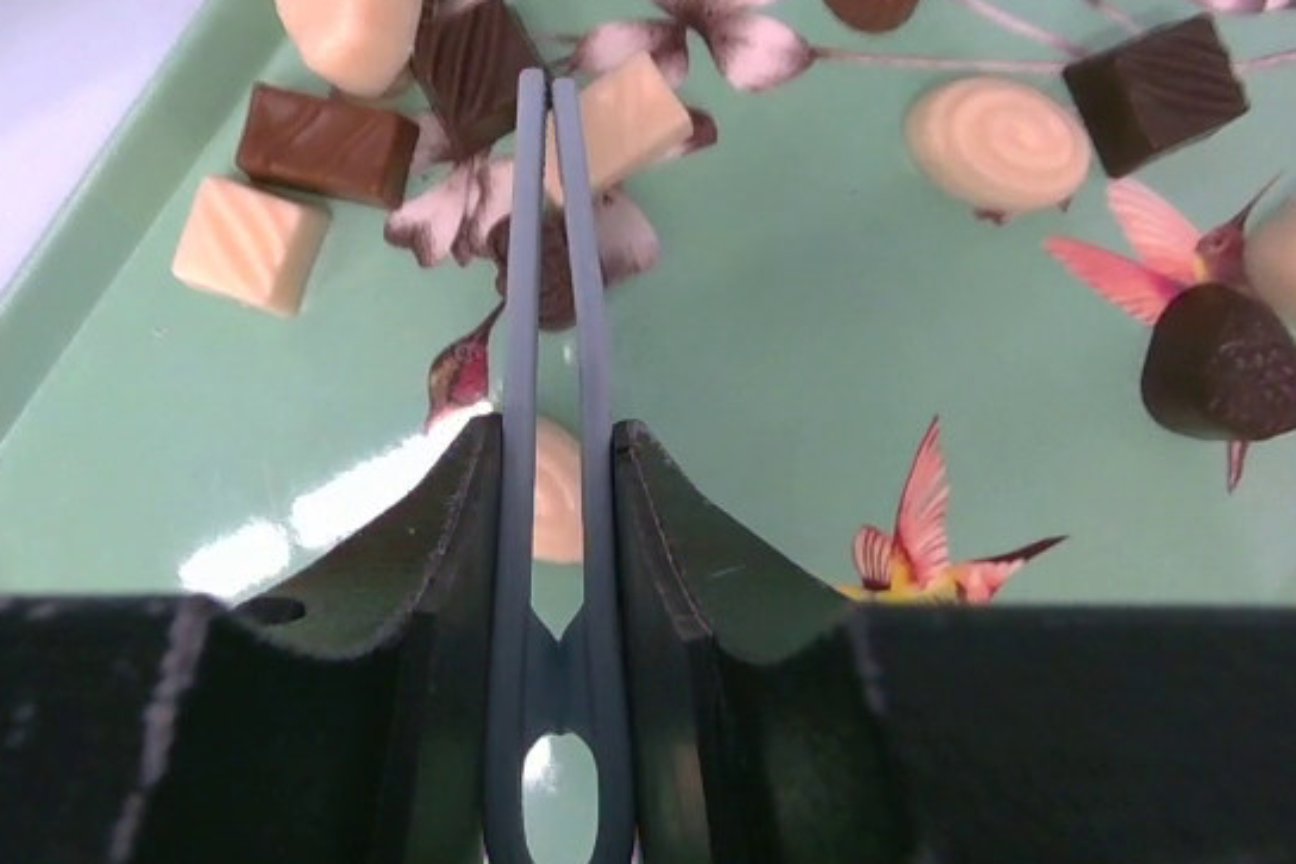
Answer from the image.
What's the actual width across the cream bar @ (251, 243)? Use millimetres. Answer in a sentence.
Width-wise, the cream bar @ (251, 243) comes in at 27 mm.
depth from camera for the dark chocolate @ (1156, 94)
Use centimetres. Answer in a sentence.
Seen from the camera, the dark chocolate @ (1156, 94) lies at a depth of 18.9 cm.
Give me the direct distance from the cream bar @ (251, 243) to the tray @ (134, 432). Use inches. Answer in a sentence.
A string stretched from the cream bar @ (251, 243) to the tray @ (134, 432) would measure 2.2 in.
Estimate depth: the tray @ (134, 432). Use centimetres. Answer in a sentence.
The distance from the camera to the tray @ (134, 432) is 21.2 cm.
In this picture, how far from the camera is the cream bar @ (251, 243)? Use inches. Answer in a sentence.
Measured from the camera, the cream bar @ (251, 243) is 7.7 in away.
